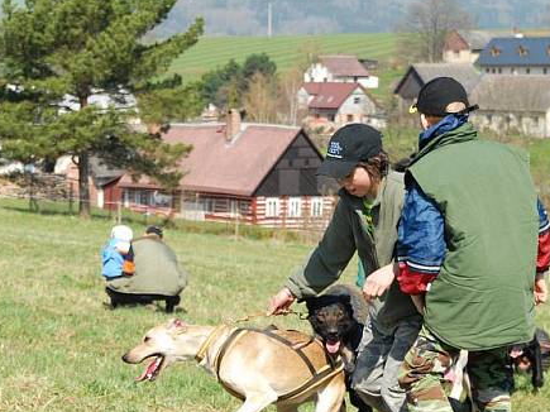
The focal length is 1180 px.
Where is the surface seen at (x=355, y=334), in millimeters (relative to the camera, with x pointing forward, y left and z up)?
(8236, -567, -898)

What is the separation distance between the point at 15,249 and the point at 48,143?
80.0 ft

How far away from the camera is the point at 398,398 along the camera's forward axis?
7147 mm

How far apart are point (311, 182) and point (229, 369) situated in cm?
6933

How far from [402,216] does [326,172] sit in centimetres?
80

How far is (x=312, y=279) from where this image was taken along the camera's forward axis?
318 inches

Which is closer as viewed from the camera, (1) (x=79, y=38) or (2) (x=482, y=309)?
(2) (x=482, y=309)

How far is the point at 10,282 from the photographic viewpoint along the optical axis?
56.6ft

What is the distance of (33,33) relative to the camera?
4876cm

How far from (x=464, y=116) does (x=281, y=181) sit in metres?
68.6

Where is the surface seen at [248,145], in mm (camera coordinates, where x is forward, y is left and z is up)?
(76875, 1733, 3894)

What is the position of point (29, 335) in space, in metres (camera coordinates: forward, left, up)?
(13.09, 2.75, -1.45)

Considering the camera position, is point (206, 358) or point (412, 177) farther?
point (206, 358)

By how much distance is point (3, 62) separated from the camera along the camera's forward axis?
5103 centimetres

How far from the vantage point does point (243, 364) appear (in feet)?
26.1

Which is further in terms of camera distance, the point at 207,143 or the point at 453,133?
the point at 207,143

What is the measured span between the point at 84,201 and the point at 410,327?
47.7 meters

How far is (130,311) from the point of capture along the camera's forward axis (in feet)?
51.2

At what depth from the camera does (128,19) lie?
49859 millimetres

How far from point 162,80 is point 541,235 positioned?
46.0 metres

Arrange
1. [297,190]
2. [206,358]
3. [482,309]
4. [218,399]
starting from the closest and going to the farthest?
[482,309] → [206,358] → [218,399] → [297,190]

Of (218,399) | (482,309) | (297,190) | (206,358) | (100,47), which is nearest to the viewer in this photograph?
(482,309)

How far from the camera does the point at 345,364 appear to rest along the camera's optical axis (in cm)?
818
